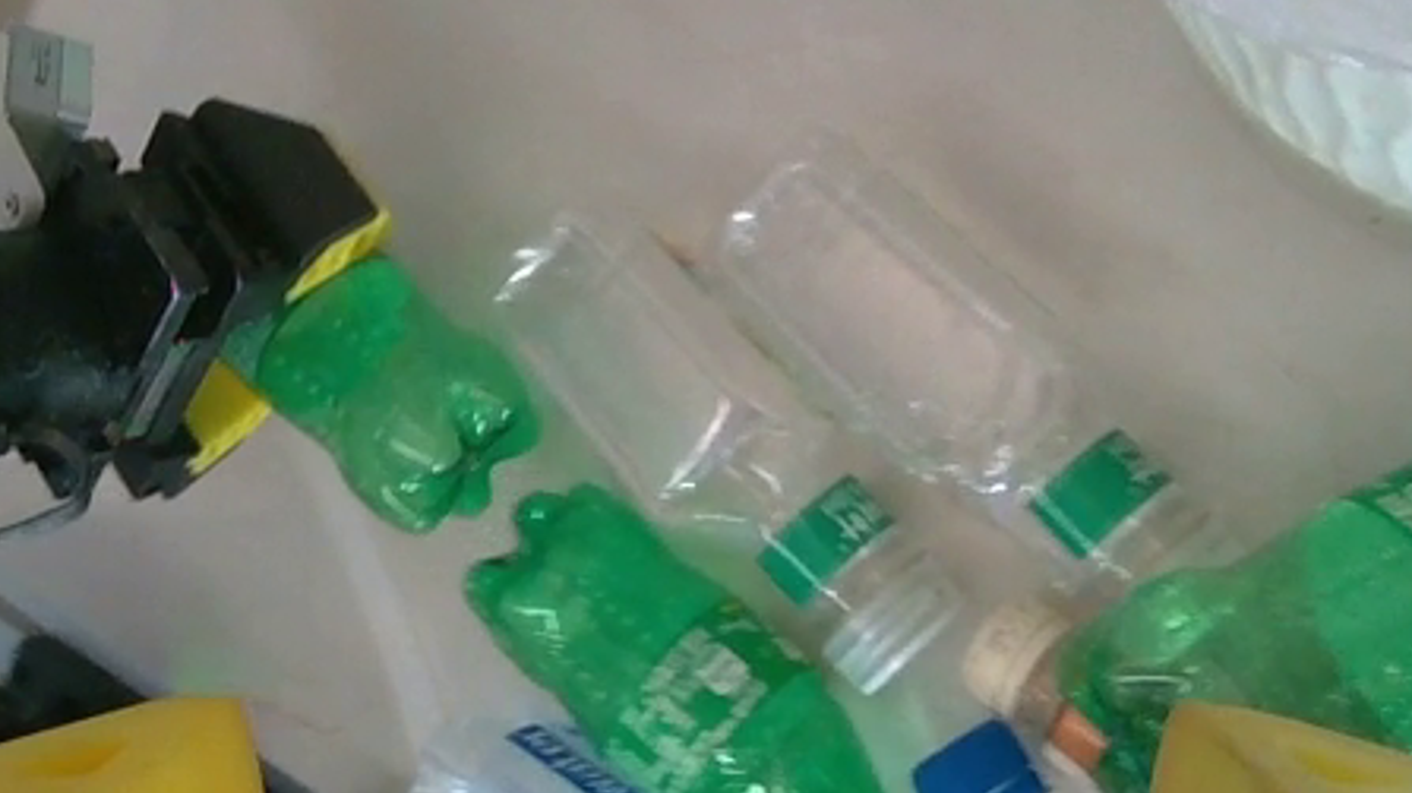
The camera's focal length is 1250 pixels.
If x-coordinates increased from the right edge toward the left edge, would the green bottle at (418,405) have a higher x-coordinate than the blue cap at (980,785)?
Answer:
yes
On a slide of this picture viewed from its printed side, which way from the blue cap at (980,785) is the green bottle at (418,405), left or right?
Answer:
left
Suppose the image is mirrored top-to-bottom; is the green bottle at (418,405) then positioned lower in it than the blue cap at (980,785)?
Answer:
yes
